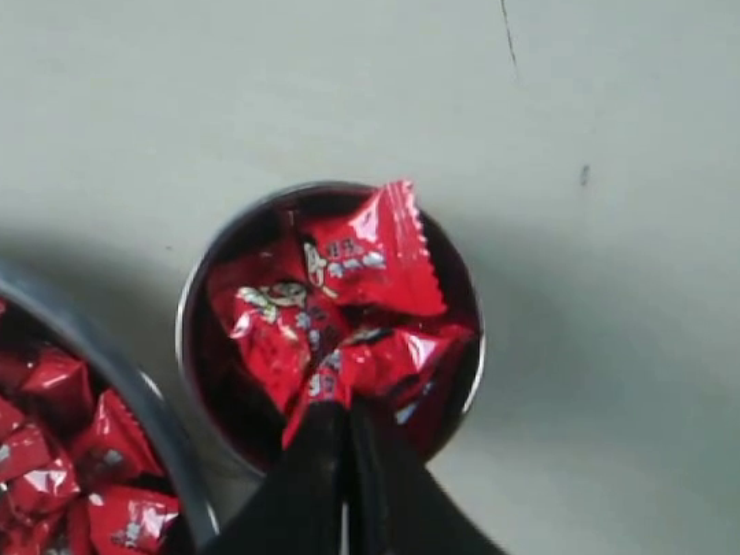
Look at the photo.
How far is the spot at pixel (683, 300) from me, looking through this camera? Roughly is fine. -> 24 cm.
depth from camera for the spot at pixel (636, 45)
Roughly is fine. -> Depth: 23 cm.
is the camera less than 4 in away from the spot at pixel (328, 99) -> No.
